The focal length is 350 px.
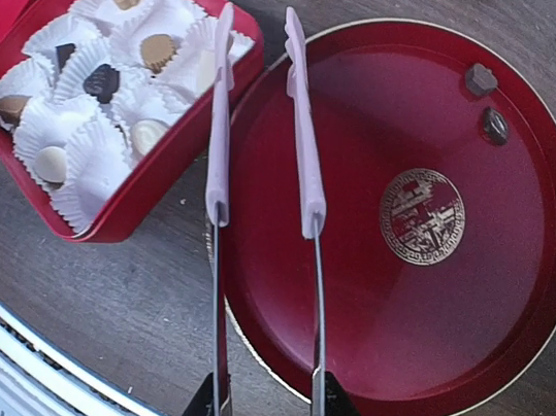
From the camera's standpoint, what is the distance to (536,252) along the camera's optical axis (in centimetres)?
23.8

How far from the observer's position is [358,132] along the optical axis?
0.807 ft

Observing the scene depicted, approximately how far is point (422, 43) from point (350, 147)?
0.375ft

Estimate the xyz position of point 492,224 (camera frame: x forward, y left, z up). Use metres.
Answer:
(0.240, -0.169, -0.014)

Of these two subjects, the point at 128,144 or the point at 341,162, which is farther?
the point at 341,162

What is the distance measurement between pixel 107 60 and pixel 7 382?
29.5 centimetres

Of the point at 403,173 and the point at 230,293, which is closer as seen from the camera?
the point at 230,293

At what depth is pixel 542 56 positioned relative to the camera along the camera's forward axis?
262 mm

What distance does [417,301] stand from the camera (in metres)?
0.234

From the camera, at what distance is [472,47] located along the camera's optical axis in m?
0.233

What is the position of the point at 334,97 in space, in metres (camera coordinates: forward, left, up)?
(0.249, -0.042, 0.082)

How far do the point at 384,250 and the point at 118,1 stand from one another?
0.297m

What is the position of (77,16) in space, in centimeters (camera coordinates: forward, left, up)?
(23.5, 17.1, 16.4)

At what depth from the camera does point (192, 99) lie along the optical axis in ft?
0.757

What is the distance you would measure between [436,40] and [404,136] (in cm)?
8.9

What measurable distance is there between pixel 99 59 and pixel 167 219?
14.3cm

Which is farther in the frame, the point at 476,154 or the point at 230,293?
the point at 476,154

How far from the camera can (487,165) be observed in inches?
9.66

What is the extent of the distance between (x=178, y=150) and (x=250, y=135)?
0.055 m

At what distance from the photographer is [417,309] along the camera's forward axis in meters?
0.234

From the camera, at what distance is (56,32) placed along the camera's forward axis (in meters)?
0.229
